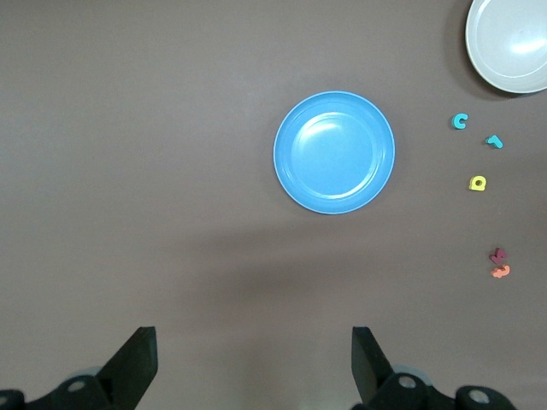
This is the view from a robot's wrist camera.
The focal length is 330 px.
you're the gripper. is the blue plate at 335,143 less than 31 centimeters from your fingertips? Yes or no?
no

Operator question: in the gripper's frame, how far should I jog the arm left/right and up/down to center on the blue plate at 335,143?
10.7 centimeters right, 13.6 centimeters up

